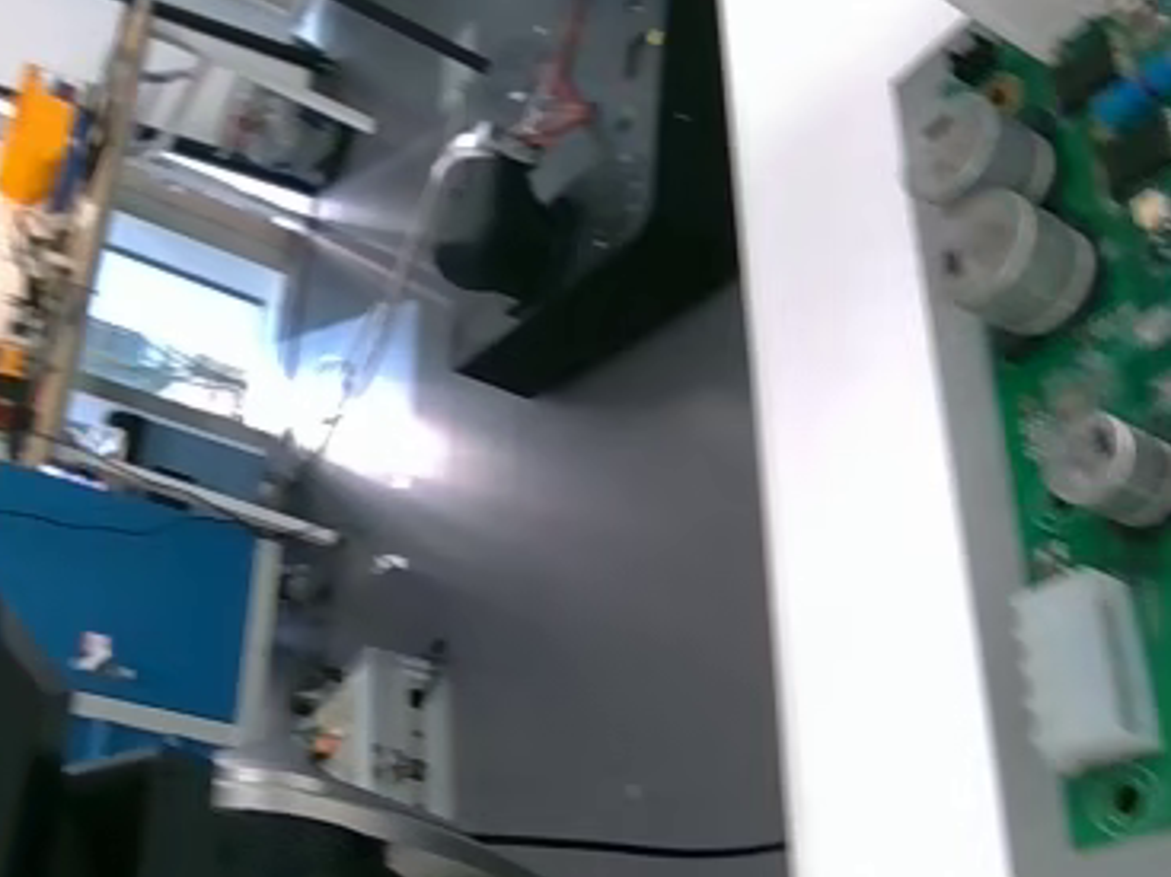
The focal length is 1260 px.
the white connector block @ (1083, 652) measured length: 2.5 centimeters
